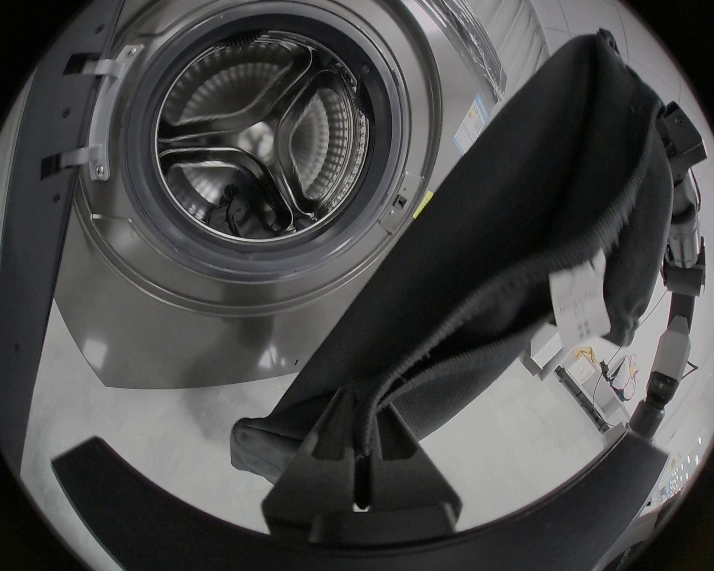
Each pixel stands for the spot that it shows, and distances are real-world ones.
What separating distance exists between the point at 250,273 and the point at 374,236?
7.67 inches

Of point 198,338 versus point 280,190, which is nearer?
point 198,338

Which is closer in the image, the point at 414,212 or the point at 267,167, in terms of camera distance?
the point at 414,212

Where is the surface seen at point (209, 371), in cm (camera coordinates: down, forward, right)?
(16.4, 28.9, -27.8)

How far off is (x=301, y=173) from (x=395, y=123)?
330mm

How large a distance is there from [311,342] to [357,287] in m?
0.16

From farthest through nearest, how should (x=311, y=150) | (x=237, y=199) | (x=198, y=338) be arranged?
(x=311, y=150) → (x=237, y=199) → (x=198, y=338)

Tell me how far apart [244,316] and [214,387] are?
0.773 feet

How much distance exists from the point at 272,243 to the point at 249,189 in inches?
9.20

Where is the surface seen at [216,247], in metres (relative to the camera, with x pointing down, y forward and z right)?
(-0.050, 0.219, -0.186)

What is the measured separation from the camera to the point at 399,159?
23.6 centimetres

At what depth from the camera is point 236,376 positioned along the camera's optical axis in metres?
0.34

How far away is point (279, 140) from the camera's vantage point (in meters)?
0.35

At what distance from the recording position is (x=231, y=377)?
332mm

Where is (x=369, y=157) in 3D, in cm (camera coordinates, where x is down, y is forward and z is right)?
(-20.1, 26.9, 1.9)

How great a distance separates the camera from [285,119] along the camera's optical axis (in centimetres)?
32.6

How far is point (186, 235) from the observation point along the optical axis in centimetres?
17.2

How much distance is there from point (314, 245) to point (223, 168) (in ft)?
1.04

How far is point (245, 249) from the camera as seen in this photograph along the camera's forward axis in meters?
0.27

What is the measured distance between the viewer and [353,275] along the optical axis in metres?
0.34

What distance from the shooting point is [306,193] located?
0.50m

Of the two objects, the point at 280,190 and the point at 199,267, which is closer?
the point at 199,267

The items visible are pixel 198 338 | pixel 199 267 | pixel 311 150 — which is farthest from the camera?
pixel 311 150
